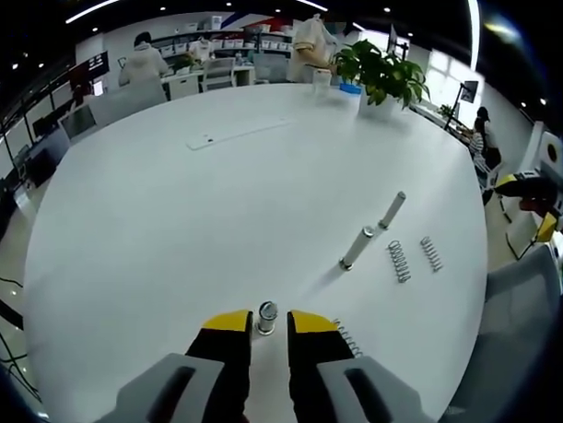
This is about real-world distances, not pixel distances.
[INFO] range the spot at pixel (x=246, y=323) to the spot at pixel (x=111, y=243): 222mm
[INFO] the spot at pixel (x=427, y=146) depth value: 559mm
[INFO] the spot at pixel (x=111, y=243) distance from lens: 178mm
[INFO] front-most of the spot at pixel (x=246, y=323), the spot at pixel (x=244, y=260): The spot at pixel (x=246, y=323)
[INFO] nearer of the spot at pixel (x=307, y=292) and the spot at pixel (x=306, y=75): The spot at pixel (x=307, y=292)
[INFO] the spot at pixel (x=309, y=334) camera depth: 77mm
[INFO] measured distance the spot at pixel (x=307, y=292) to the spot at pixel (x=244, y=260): 70mm
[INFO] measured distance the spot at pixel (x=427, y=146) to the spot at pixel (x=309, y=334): 789mm
